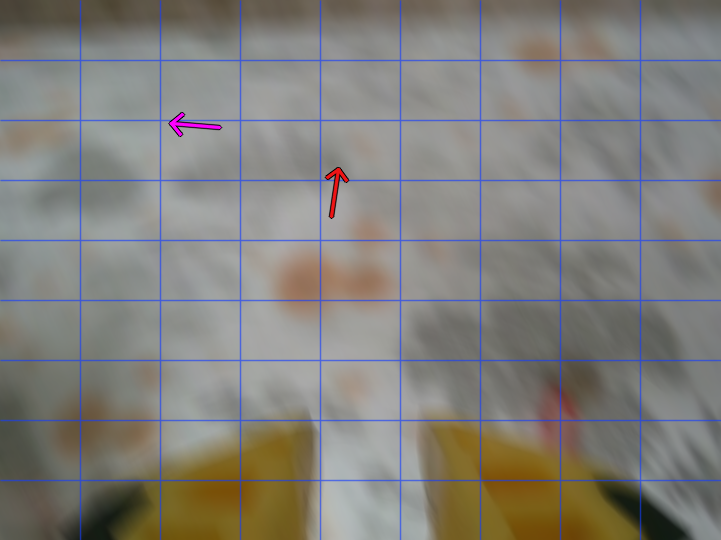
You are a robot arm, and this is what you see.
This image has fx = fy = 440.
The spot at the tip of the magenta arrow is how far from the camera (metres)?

0.404

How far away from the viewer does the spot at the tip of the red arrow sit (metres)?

0.342

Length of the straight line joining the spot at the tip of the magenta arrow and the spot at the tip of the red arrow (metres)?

0.179

